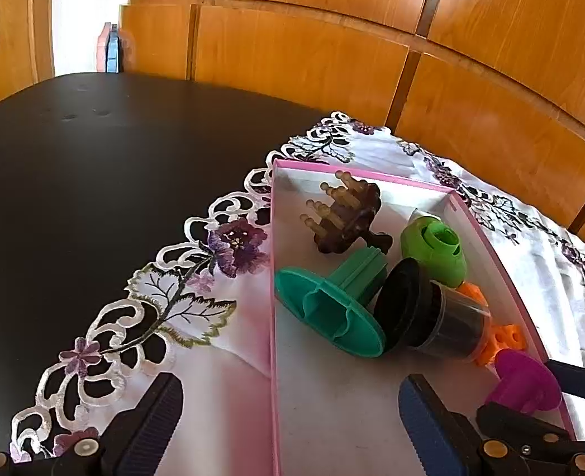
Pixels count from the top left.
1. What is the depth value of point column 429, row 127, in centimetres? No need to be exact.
around 51 centimetres
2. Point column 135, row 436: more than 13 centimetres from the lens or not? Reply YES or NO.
NO
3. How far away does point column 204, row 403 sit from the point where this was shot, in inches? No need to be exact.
around 6 inches
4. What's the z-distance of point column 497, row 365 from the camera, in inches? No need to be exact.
around 7 inches
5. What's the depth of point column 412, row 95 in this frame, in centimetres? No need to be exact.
around 49 centimetres
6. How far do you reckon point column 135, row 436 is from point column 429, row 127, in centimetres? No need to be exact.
around 56 centimetres
